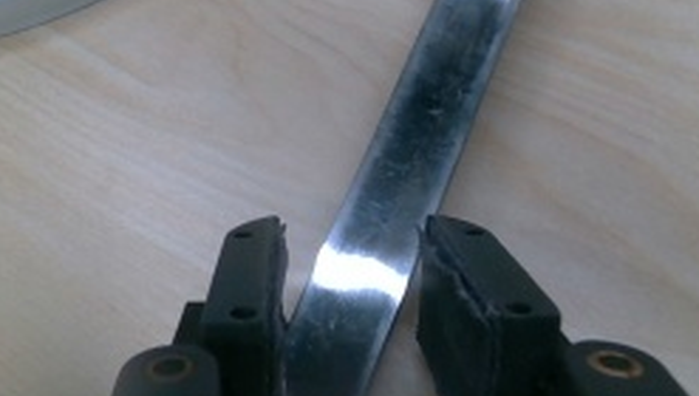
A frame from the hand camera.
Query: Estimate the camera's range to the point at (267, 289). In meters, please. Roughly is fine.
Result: 0.08 meters.
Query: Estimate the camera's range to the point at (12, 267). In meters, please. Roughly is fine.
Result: 0.13 meters.
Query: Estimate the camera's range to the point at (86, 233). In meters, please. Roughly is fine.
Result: 0.13 meters.
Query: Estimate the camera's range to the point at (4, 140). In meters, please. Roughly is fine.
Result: 0.14 meters.
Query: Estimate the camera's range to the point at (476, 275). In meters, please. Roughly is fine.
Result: 0.08 meters.
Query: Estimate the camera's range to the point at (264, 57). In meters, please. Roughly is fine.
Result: 0.14 meters.
